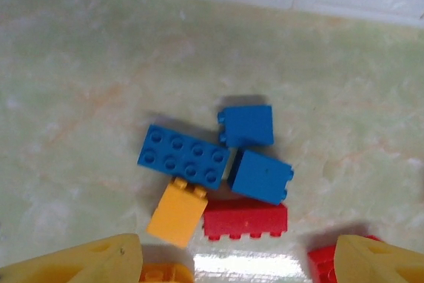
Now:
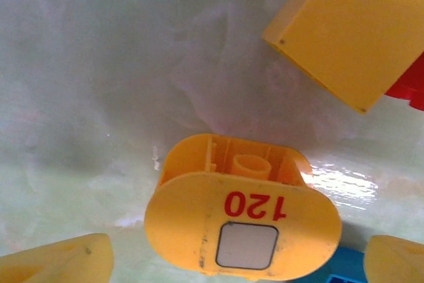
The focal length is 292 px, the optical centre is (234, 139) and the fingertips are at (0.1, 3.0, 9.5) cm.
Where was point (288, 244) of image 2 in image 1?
out of view
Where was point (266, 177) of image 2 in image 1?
[161, 279]
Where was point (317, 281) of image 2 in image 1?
out of view
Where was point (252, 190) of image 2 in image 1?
out of view
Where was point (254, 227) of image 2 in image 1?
out of view
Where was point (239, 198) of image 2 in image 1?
out of view
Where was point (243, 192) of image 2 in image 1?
out of view
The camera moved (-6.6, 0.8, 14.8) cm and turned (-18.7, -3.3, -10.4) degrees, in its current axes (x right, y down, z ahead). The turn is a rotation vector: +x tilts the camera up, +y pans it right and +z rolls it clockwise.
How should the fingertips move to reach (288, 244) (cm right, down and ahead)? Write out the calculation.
In image 1: out of view, so can't triangulate
Depth ≈ 9.5 cm
Right of the camera = (x - centre x) · depth / focal length = (288 - 234) · 9.5 / 292 = 1.8 cm
Down from the camera = (y - centre y) · depth / focal length = (244 - 139) · 9.5 / 292 = 3.4 cm
Offset = (right, down, depth) - fingertips = (1.8, 3.4, 9.5) - (0.1, 3.0, 9.5) = (1.7, 0.4, 0.0) cm
Is that point where the fingertips would close? yes
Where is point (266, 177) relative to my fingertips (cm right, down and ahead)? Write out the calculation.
In image 1: (161, 279)
Lens distortion: small
With the camera's turn undone = (161, 279) rotated by (18.7, 3.3, 10.4) degrees = (171, 162)
Disparity in x = 171 - 266 = -95 px
Pixels from centre = 171 - 234 = -63 px
Depth = (focal length · move right - pixels from centre · move ahead) / disparity = (292 · (-6.6) - (-63) · 14.8) / (-95) = (-1927.2 - (-932.4)) / (-95) = -994.8 / (-95) = 10.5 cm
Right of the camera = (x - centre x) · depth / focal length = (266 - 234) · 10.5 / 292 = 1.2 cm
Down from the camera = (y - centre y) · depth / focal length = (177 - 139) · 10.5 / 292 = 1.4 cm
Offset = (right, down, depth) - fingertips = (1.2, 1.4, 10.5) - (0.1, 3.0, 9.5) = (1.1, -1.6, 1.0) cm
Is that point where the fingertips would close? no
